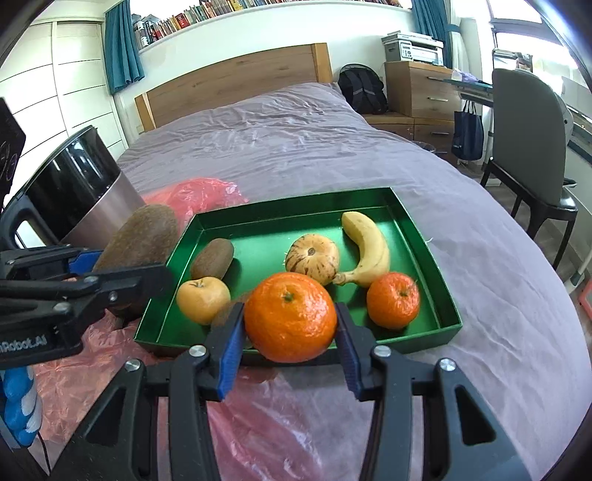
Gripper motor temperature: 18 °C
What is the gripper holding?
It is holding a round orange citrus fruit.

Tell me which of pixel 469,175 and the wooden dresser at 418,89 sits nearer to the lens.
the wooden dresser at 418,89

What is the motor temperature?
18 °C

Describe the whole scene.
A green tray with a banana, an orange citrus fruit, a striped round fruit and other produce sits on a bed with a greyish-purple cover, beside a crumpled pink plastic bag. A gripper in the foreground holds another orange fruit. Behind are a wooden headboard, a black backpack, wooden drawers with a printer on top, a grey chair and a shelf of books.

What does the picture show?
A robot gripper holds an orange fruit in front of a green tray of fruit on a bed.

